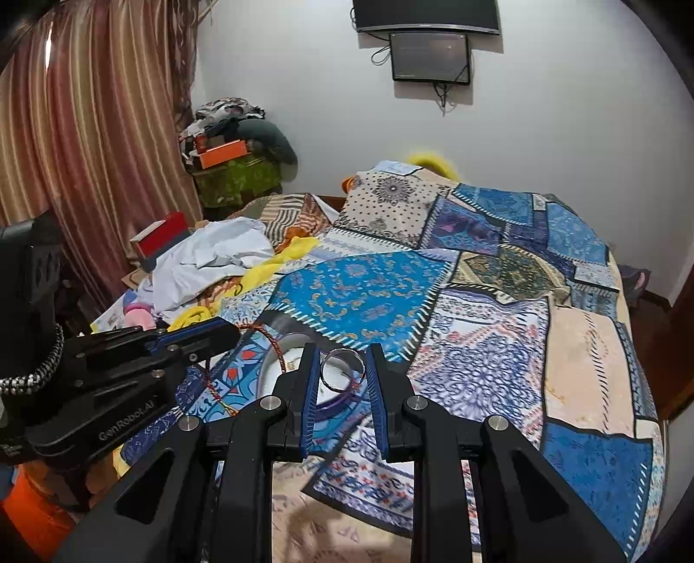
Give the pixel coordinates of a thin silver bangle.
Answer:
[343, 368]

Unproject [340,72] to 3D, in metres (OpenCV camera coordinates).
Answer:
(0.013, -1.222, 1.165)

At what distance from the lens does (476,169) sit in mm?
1213

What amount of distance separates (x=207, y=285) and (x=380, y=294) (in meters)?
0.53

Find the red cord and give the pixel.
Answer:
(269, 342)

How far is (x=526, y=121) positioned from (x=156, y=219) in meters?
2.29

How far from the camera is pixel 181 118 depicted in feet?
4.85

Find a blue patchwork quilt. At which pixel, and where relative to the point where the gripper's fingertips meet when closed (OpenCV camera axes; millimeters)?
(477, 303), offset (190, -13, 203)

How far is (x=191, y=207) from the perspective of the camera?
62.89 inches

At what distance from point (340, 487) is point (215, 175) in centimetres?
168.8

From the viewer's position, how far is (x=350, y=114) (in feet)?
4.34

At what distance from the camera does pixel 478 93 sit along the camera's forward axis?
3.077ft

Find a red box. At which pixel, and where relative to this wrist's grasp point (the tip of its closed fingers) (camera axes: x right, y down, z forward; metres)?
[163,236], offset (-0.791, -0.263, 0.885)

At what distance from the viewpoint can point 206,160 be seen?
50.53 inches

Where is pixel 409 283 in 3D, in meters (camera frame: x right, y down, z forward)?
(0.108, -0.005, 0.397)

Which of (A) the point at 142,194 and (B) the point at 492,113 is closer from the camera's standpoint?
(B) the point at 492,113

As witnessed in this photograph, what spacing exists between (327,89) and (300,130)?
0.34 m

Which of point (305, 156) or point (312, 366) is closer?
point (312, 366)

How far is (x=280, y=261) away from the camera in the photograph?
57.8cm

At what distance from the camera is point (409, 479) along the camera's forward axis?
0.16m

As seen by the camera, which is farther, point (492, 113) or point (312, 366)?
point (492, 113)
